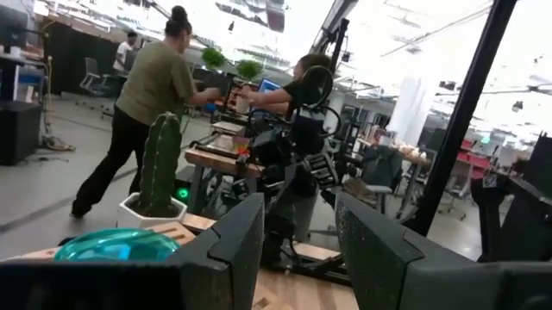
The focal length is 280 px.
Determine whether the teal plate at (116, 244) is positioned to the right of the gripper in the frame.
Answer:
No
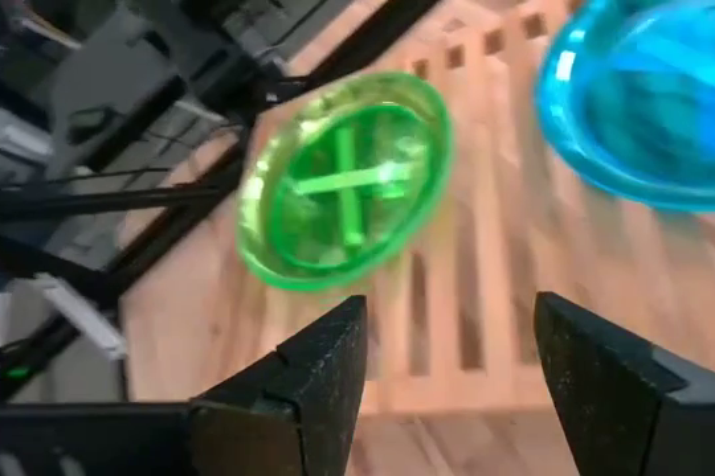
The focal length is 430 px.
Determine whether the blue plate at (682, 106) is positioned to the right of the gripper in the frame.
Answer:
Yes
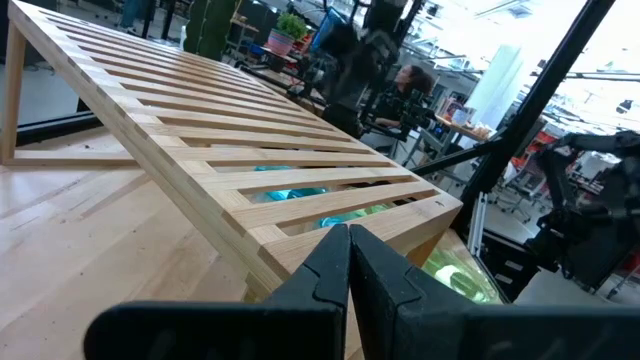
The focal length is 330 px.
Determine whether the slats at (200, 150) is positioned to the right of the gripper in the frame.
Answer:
No
